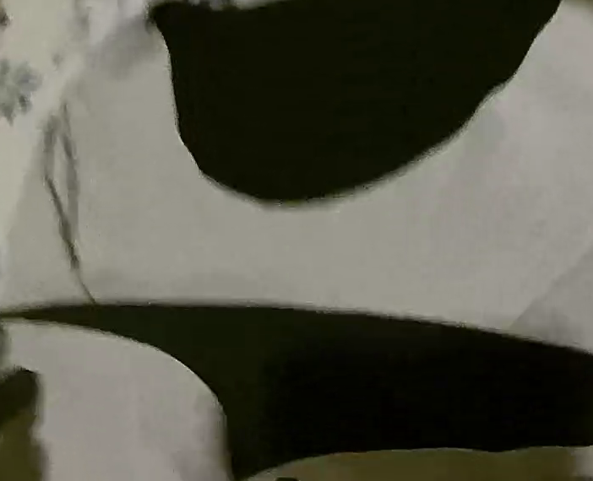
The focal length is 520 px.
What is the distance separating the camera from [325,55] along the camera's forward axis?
0.180m

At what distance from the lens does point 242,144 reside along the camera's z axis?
186mm

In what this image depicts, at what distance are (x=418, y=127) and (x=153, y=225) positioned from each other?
105 mm

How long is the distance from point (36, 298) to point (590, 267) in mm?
230

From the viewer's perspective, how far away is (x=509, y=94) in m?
0.142

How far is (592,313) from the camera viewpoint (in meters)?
0.104

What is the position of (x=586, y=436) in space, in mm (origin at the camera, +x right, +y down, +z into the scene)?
(68, 46, 101)

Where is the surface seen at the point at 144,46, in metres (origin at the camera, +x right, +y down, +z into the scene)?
(-0.078, -0.094, 0.230)

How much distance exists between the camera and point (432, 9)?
16.4cm

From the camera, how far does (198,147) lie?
7.74 inches

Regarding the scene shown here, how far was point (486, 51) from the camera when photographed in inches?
5.91

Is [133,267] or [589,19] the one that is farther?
[133,267]

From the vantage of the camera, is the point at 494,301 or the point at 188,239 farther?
the point at 188,239

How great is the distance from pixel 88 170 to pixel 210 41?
7.7 cm

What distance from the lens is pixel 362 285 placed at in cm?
15.3

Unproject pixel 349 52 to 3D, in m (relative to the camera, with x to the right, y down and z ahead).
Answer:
(0.015, -0.067, 0.176)

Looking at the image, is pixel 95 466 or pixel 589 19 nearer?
pixel 589 19

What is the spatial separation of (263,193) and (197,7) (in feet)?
0.384

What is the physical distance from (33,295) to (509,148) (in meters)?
0.216

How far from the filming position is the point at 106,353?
0.191m

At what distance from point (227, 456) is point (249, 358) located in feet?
0.105
